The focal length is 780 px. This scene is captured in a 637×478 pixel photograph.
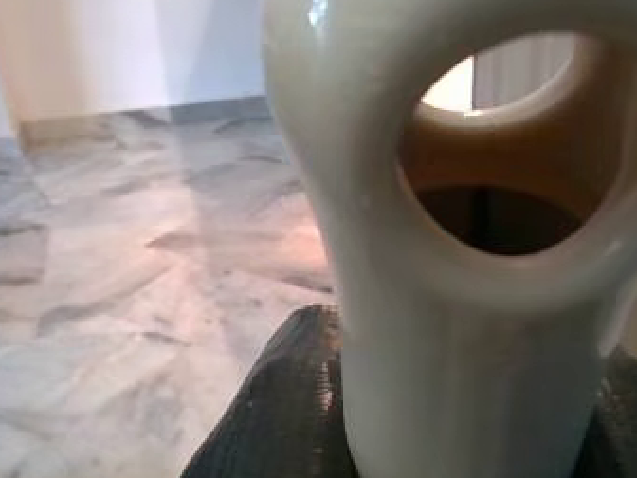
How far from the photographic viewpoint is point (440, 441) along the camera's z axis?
0.06 m

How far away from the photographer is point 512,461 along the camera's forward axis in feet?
0.19

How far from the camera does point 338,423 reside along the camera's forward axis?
0.07 metres

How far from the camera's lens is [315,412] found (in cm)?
6.9

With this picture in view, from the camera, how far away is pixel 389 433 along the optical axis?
0.06 meters
